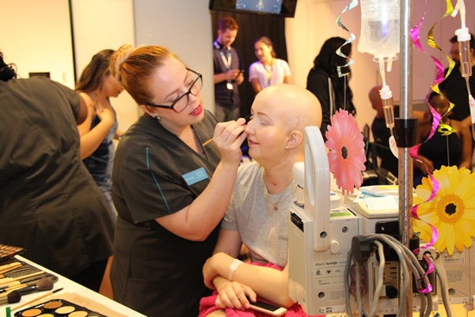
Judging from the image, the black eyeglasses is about 0.5 ft long.
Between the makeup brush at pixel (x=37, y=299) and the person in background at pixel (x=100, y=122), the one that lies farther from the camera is the person in background.
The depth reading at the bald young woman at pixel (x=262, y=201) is 7.6 ft.
